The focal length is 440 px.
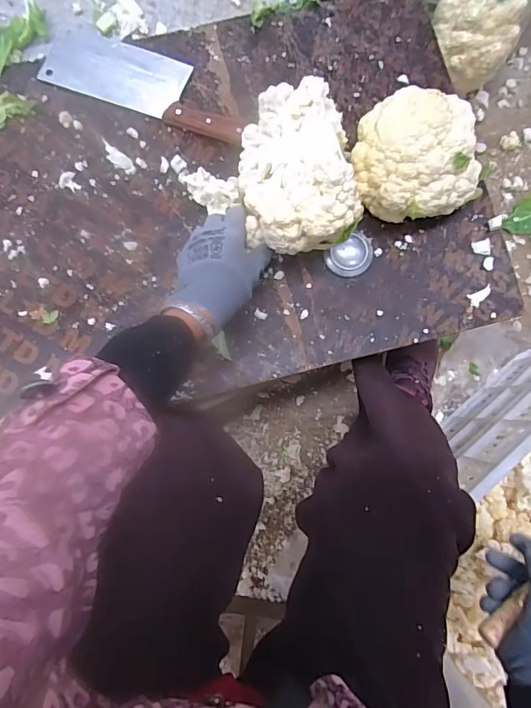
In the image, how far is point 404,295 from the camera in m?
0.589

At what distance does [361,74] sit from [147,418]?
57.8 centimetres

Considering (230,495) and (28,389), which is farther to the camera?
(230,495)

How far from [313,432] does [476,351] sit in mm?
350

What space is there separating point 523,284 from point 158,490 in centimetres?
87.7

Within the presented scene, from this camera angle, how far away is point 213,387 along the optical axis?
559mm

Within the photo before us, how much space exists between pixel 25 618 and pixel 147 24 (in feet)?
2.417

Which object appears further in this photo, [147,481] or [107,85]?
[107,85]

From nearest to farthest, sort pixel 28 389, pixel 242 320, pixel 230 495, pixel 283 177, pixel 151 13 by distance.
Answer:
pixel 28 389 < pixel 230 495 < pixel 283 177 < pixel 242 320 < pixel 151 13

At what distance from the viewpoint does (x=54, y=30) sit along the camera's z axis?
0.626 m

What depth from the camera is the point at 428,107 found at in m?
0.501

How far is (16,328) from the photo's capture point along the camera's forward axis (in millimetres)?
565

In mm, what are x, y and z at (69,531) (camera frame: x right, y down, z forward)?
(-126, 114, 283)

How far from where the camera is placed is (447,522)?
14.43 inches

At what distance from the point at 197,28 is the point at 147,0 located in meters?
0.089

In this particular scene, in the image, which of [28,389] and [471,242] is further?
[471,242]

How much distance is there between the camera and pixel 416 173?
0.511 metres

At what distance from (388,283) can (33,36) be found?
608 millimetres

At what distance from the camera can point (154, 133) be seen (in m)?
0.608

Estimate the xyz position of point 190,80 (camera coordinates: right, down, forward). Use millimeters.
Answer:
(-106, -384, 619)

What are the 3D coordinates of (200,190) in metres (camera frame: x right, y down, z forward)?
(-0.082, -0.206, 0.557)

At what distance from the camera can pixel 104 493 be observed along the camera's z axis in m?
0.320

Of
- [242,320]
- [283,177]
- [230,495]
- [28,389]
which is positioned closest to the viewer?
[28,389]
